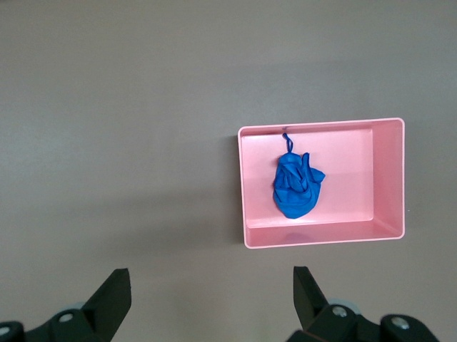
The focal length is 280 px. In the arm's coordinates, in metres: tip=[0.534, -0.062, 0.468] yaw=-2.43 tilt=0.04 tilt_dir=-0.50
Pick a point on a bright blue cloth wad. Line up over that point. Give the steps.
Bright blue cloth wad: pixel (297, 181)
Going straight down, the gripper lands at: (226, 182)
Gap right in the image ≈ 0.150 m
Gap up in the image ≈ 0.005 m
Image right, in the arm's axes = (cos(yaw), sin(yaw)) = (cos(-2.43), sin(-2.43)) = (-0.757, -0.653)
Image up, in the arm's axes = (-sin(yaw), cos(yaw)) = (0.653, -0.757)
Move = gap right * image right + gap up * image up = 0.150 * (-0.757, -0.653) + 0.005 * (0.653, -0.757) = (-0.110, -0.102) m
Goal = tip + move = (0.534, -0.062) + (-0.110, -0.102) = (0.424, -0.164) m
Distance to move = sqrt((-0.110)^2 + (-0.102)^2) = 0.150 m
Lined up to begin with (within 0.02 m)? 0.150 >= 0.02, so no
